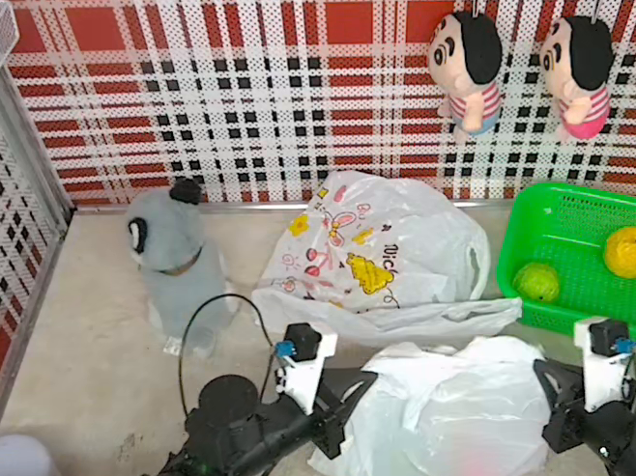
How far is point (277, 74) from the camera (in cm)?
108.6
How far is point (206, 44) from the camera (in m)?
1.037
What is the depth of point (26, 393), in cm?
102.3
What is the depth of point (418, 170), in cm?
125.3
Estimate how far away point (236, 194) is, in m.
1.286
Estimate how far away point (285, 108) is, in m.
1.131
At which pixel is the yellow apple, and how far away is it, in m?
(630, 250), 1.088 m
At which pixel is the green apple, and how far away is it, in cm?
(534, 281), 104.7 cm
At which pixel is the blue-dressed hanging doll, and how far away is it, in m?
(466, 50), 0.925 m
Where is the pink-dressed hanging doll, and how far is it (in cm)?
(576, 58), 93.8 cm
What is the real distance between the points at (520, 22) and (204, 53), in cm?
46.4
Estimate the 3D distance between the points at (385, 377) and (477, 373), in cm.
10.9
